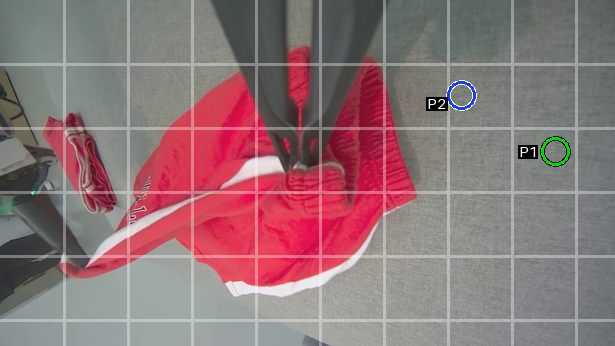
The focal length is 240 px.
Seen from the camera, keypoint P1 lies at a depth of five inches.
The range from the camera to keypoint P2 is five inches.
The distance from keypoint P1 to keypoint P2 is two inches.
